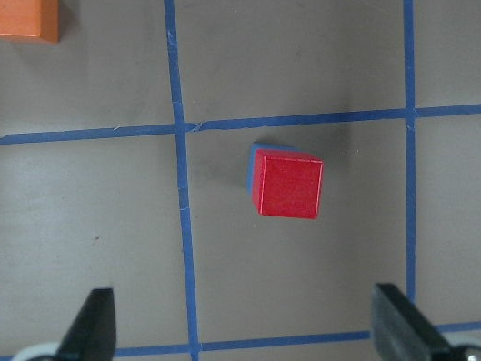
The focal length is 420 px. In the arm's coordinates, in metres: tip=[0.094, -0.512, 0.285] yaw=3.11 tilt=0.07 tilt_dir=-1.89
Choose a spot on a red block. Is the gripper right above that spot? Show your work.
Red block: at (286, 183)
Where the gripper would land: (216, 187)
Gap right in the image ≈ 0.054 m
Gap up in the image ≈ 0.017 m
Image right, in the arm's axes = (cos(yaw), sin(yaw)) = (cos(3.11), sin(3.11)) = (-1.000, 0.032)
Image up, in the arm's axes = (-sin(yaw), cos(yaw)) = (-0.032, -1.000)
Move = gap right × image right + gap up × image up = 0.054 × (-1.000, 0.032) + 0.017 × (-0.032, -1.000) = (-0.055, -0.015) m
Goal = tip + move = (0.094, -0.512) + (-0.055, -0.015) = (0.039, -0.527) m
Length of the move = √((-0.055)² + (-0.015)²) = 0.057 m
Lined up (within 0.02 m)? 0.057 ≥ 0.02, so no
